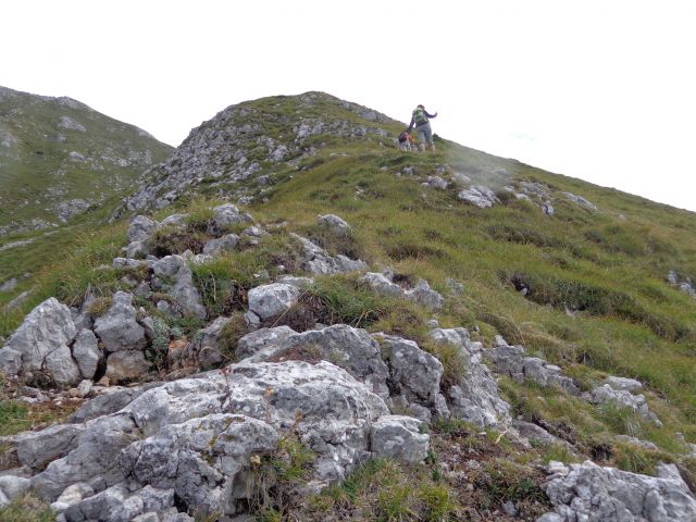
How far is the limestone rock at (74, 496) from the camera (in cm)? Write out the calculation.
Endpoints: (50, 507), (89, 485)
Physical span ≈ 40.3 cm
Apparent span = sqrt((89 - 50)^2 + (507 - 485)^2) = 45 px
Focal length ≈ 470 px
Distance from the camera = focal length * physical span / apparent span = 470 * 40.3 / 45 = 420.9 cm
